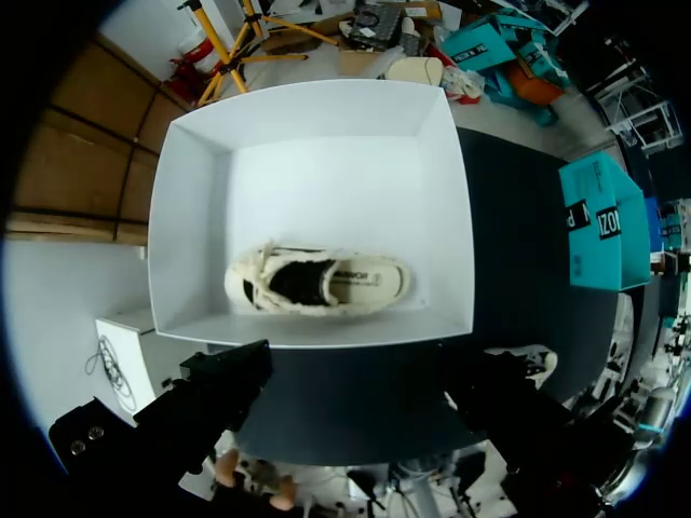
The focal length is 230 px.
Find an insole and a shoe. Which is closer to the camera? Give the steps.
Insole: pixel (363, 281), depth ≈ 31.3 cm
Shoe: pixel (279, 280), depth ≈ 28.2 cm
Depths: 28.2 < 31.3
Answer: shoe
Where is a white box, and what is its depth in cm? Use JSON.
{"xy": [349, 164], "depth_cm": 33.9}
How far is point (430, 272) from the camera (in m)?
0.33
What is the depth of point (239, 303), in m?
0.30
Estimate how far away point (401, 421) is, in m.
0.35
